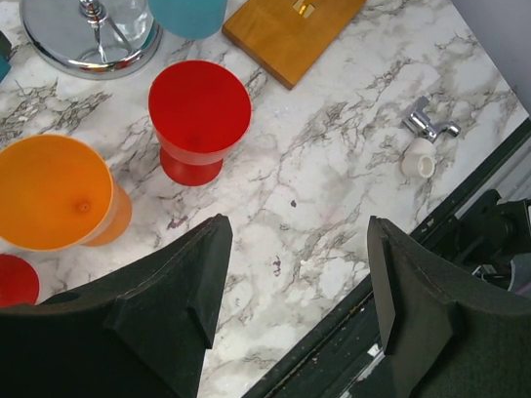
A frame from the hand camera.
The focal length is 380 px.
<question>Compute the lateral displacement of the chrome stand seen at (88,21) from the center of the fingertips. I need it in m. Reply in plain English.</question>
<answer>Compared with the fingertips, the chrome stand seen at (88,21) sits off to the side by 0.255 m left.</answer>
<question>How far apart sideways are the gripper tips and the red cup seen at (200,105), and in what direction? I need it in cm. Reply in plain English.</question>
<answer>The side offset from the fingertips to the red cup seen at (200,105) works out to 9.2 cm left.</answer>
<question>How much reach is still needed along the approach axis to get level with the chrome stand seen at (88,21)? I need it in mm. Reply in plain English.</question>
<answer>The remaining forward travel before the fingers are even with the chrome stand seen at (88,21) is 337 mm.</answer>
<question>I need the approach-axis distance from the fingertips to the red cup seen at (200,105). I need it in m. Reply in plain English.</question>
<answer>Counting only the direction the gripper points, the red cup seen at (200,105) is ahead of the jaw tips by 0.179 m.</answer>
